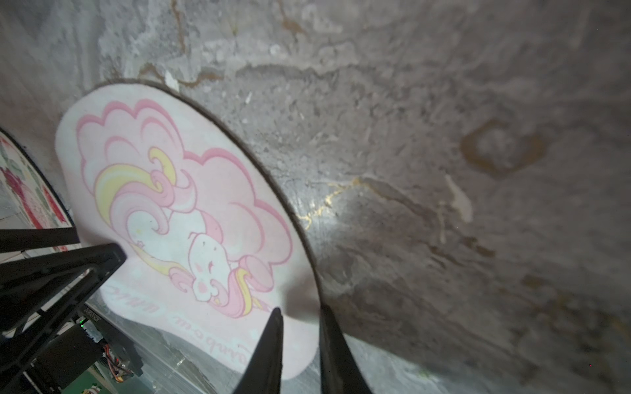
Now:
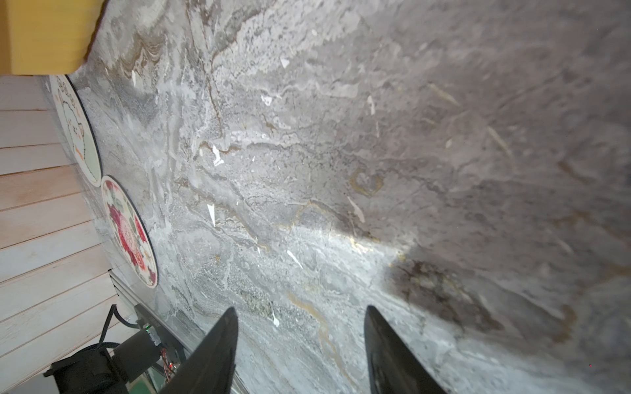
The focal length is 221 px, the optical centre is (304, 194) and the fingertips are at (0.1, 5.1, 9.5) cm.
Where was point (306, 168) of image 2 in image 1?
[364, 117]
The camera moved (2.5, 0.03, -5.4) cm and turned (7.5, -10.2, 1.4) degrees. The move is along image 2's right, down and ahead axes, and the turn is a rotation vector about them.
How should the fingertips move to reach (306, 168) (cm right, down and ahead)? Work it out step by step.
Same point in image 1: (364, 117)
Lens distortion: small
Without the rotation = (364, 117) rotated by (-7.5, 10.2, -1.4) degrees = (404, 142)
Disparity in x = 404 - 306 = 98 px
Pixels from centre = 404 - 304 = 100 px
Depth = (focal length · move right - pixels from centre · move ahead) / disparity = (221 · 2.5 - 100 · (-5.4)) / 98 = (552.5 - (-540)) / 98 = 1092.5 / 98 = 11.1 cm
Right of the camera = (x - centre x) · depth / focal length = (306 - 304) · 11.1 / 221 = 0.1 cm
Down from the camera = (y - centre y) · depth / focal length = (168 - 194) · 11.1 / 221 = -1.3 cm
Offset = (right, down, depth) - fingertips = (0.1, -1.3, 11.1) - (0.1, 5.1, 9.5) = (0.0, -6.4, 1.6) cm
Between the fingers? no
